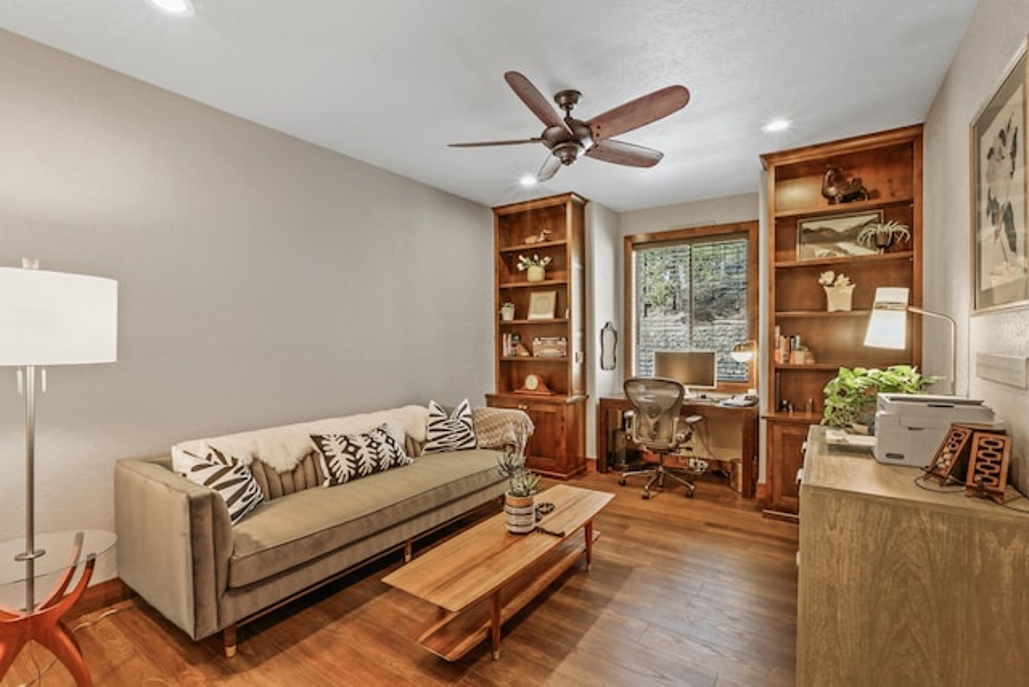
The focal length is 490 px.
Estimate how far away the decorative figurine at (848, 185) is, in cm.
339.1
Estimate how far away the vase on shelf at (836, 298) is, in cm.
344.7
